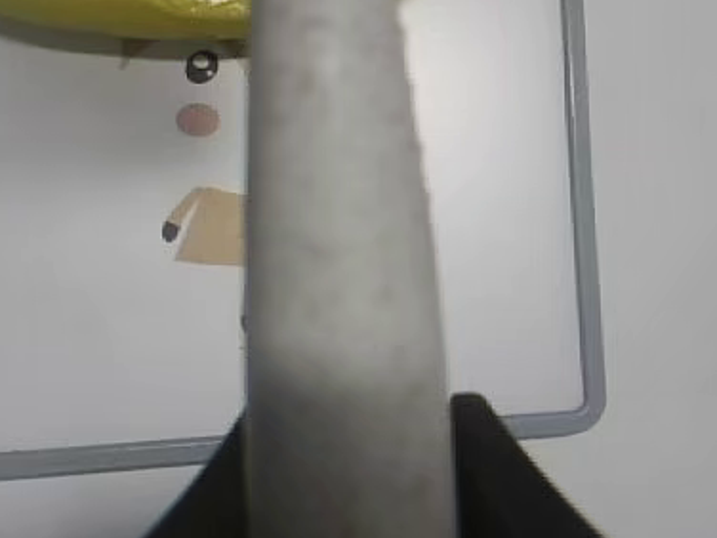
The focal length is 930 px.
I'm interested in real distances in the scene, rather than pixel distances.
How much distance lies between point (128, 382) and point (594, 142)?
0.174 meters

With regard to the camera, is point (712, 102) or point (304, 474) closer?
point (304, 474)

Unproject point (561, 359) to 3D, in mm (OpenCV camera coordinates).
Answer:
(68, 30, 312)

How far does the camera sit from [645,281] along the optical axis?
321 millimetres

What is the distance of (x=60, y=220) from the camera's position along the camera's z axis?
29.7 cm

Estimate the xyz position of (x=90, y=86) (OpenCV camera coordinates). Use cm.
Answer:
(-8.5, -5.8, 30.0)

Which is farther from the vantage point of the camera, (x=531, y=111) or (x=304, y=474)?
(x=531, y=111)

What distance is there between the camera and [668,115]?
1.063 ft

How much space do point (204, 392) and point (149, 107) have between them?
0.303 ft

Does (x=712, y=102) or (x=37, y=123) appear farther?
(x=712, y=102)

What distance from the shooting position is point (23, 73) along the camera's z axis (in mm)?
298

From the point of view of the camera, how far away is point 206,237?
11.87 inches

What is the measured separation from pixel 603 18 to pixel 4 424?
0.780 ft

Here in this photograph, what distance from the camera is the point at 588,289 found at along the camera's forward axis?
31.4 centimetres

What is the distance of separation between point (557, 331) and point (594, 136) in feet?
0.223

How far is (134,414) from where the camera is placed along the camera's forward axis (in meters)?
0.298

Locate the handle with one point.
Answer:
(338, 239)

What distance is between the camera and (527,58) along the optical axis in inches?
12.41
